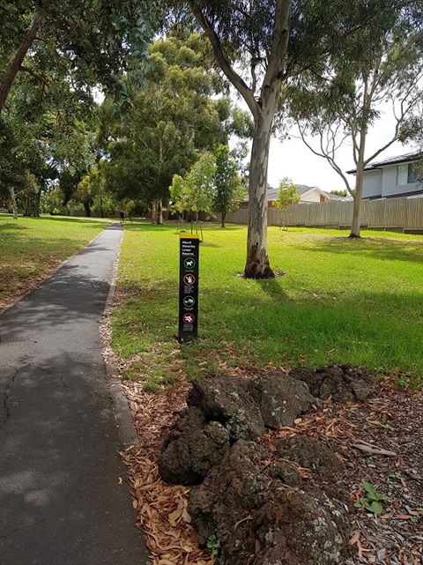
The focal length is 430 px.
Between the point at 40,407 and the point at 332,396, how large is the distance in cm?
277

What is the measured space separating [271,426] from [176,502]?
1.05m

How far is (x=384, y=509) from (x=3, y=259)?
44.2 feet

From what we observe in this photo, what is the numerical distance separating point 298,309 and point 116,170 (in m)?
35.9

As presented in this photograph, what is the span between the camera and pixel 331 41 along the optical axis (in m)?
11.1

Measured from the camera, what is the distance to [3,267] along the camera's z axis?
475 inches

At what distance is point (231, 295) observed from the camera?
8867 mm

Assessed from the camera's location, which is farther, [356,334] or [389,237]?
[389,237]

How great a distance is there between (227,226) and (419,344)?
40589 mm

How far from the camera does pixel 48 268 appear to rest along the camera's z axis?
500 inches

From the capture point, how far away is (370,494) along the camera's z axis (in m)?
2.56

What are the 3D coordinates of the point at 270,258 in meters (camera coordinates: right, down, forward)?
(2.12, -0.86, 15.36)

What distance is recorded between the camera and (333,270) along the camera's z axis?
12711 millimetres

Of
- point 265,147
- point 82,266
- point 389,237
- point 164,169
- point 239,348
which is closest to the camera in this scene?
point 239,348

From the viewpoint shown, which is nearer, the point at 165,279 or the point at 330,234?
the point at 165,279

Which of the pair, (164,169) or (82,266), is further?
(164,169)

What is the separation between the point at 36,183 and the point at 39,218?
4.29 meters

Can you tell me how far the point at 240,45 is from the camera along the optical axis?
458 inches

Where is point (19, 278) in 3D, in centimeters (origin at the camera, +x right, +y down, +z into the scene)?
(-478, -9, 1061)

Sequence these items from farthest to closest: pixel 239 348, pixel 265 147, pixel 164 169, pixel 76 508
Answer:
pixel 164 169 > pixel 265 147 > pixel 239 348 > pixel 76 508

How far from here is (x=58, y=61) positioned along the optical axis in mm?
10703

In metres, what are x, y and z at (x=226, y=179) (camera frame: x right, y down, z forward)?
(1.27, -8.97, 37.03)

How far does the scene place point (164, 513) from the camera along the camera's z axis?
2.76 metres
